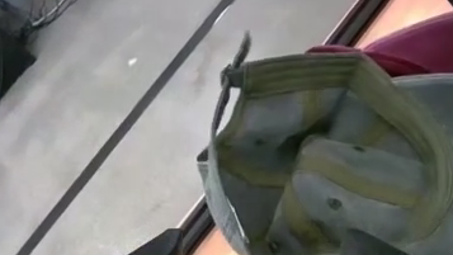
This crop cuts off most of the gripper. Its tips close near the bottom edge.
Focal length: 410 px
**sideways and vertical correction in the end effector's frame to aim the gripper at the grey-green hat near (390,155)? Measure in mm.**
Right 120 mm and down 39 mm

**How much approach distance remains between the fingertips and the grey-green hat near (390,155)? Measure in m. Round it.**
About 0.22 m

